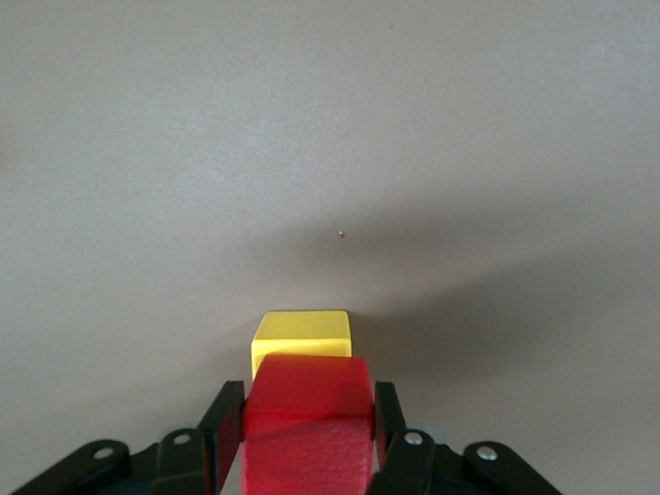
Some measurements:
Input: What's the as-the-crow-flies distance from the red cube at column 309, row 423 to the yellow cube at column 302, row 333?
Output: About 0.063m, straight-line.
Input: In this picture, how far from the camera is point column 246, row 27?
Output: Roughly 0.215m.
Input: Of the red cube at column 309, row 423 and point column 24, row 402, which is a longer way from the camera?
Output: It would be point column 24, row 402.
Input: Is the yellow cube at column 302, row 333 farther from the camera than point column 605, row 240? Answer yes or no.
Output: No
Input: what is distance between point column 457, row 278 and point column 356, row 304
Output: Around 0.063m.
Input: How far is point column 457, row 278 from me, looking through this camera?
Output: Close to 0.241m.
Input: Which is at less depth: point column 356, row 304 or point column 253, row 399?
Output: That would be point column 253, row 399.
